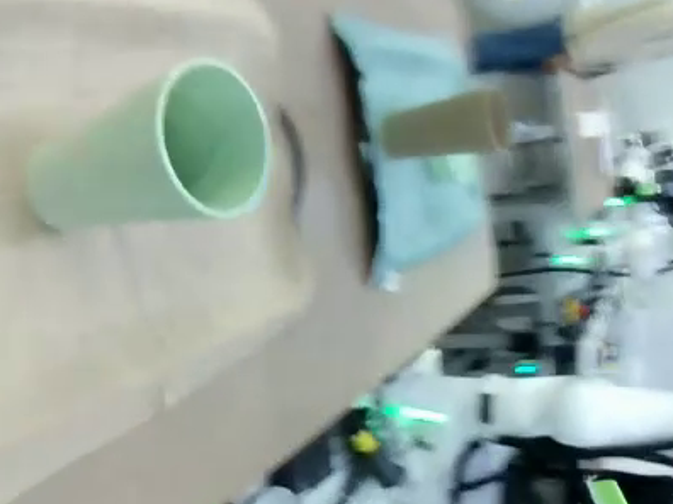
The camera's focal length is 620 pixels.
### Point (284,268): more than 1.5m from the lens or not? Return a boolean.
False

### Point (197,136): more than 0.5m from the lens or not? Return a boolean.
False

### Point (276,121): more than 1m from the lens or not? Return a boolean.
False

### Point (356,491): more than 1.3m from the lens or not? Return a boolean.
False

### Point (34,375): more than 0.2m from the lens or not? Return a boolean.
True

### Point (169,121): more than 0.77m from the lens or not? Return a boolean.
False

